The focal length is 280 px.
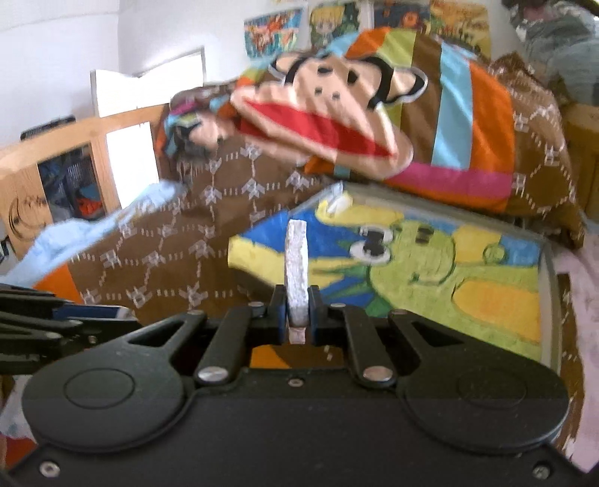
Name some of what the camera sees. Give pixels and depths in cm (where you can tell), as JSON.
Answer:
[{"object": "grey tray", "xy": [546, 262]}, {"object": "green dinosaur drawing", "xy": [431, 269], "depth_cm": 27.4}, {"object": "light blue cloth", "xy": [93, 232]}]

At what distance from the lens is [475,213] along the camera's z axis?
32.1cm

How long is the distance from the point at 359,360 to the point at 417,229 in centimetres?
30.4

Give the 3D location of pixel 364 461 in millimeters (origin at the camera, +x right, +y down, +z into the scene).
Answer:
(10, 37, 33)

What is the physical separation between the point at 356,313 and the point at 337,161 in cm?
33.5

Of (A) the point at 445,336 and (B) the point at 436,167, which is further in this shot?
(B) the point at 436,167

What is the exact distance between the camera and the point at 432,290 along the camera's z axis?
24.7cm

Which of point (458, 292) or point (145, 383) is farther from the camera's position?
point (458, 292)

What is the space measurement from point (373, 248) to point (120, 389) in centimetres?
29.3

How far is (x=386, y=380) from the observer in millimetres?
53

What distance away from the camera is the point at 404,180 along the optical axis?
362mm

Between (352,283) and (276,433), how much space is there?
0.235 m

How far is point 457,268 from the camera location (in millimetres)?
270

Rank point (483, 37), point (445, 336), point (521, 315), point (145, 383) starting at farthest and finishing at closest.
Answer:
point (483, 37) > point (521, 315) > point (445, 336) > point (145, 383)

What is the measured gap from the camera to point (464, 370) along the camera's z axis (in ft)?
0.168

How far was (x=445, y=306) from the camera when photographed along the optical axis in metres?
0.227

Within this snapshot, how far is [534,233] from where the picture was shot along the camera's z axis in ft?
0.886

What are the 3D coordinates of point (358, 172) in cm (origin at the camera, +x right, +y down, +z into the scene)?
(7.9, -8.5, 39.1)
